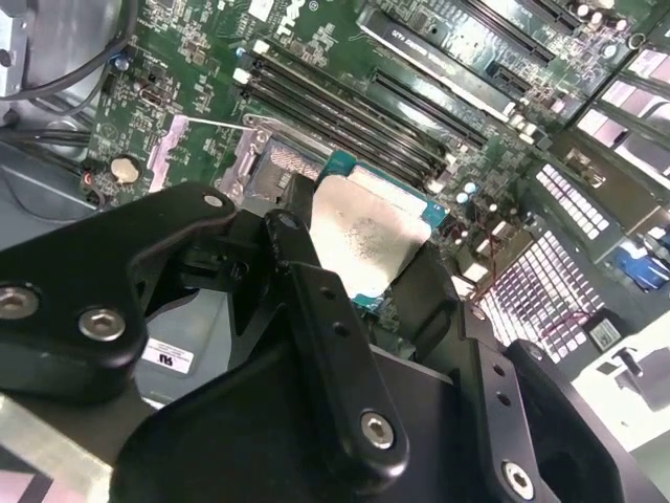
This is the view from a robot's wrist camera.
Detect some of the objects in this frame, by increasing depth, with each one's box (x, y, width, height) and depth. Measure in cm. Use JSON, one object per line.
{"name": "black cable", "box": [0, 0, 139, 102], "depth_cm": 24.3}
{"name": "black PCIe slot", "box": [462, 0, 93, 66], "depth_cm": 24.5}
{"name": "black RAM slot", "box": [486, 61, 46, 35], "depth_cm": 25.8}
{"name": "black PCIe slot", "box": [373, 70, 115, 79], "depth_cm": 27.5}
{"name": "black RAM slot", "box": [261, 69, 172, 106], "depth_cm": 28.2}
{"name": "black PCIe slot", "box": [267, 40, 179, 118], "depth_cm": 28.5}
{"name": "black PCIe slot", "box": [254, 57, 188, 115], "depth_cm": 28.5}
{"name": "green motherboard", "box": [89, 0, 568, 210], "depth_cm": 28.7}
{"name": "black PCIe slot", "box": [246, 80, 177, 108], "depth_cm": 29.0}
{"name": "black cable", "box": [29, 65, 82, 52], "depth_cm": 29.9}
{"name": "black cable", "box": [0, 128, 90, 20], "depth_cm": 30.7}
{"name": "black cable", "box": [6, 141, 75, 38], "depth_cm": 32.0}

